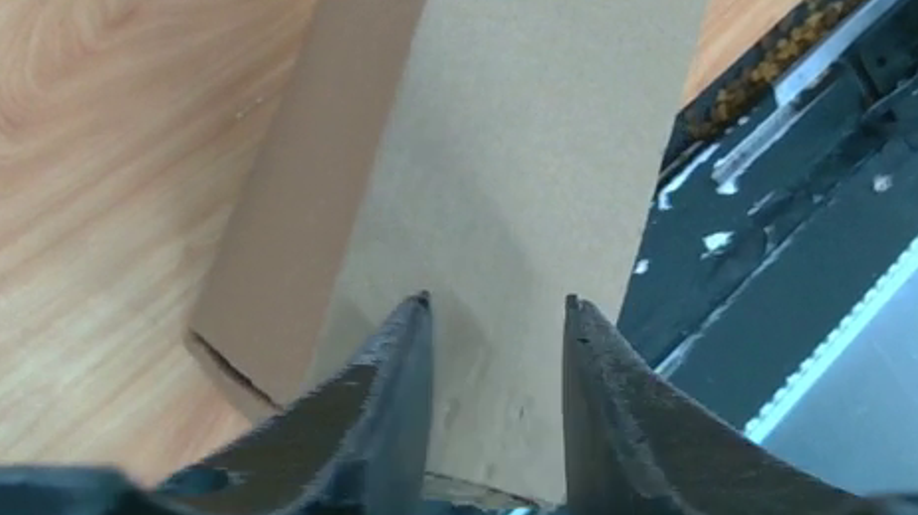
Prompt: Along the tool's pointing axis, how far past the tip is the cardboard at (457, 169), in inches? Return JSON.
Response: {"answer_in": 1.4}

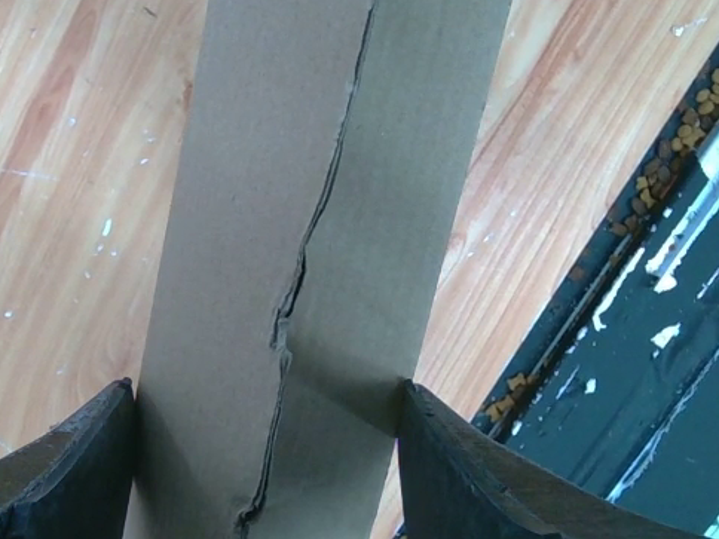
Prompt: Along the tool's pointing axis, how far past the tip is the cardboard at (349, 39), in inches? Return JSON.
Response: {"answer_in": 0.9}

